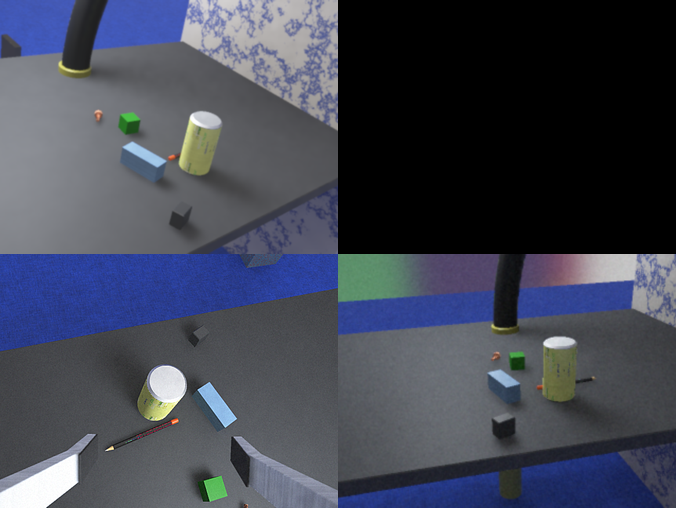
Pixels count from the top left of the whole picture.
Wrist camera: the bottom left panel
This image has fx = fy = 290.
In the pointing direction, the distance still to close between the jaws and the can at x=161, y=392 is 290 mm.
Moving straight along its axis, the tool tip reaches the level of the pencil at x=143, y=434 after 366 mm.
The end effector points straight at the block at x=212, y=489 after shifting 81 mm to the right and 182 mm down.
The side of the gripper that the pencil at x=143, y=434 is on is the left.
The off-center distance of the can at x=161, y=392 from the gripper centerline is 6 mm to the left.
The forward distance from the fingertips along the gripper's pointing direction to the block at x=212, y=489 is 322 mm.
